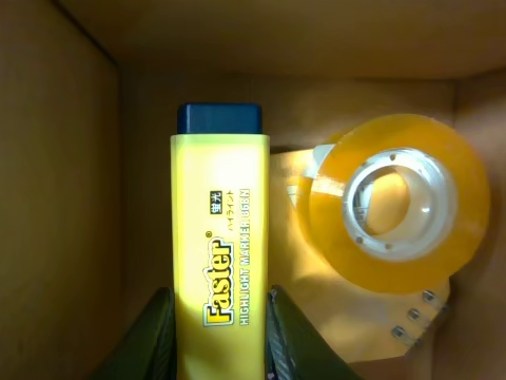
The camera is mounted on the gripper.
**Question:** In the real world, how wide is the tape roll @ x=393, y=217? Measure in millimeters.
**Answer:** ~54mm

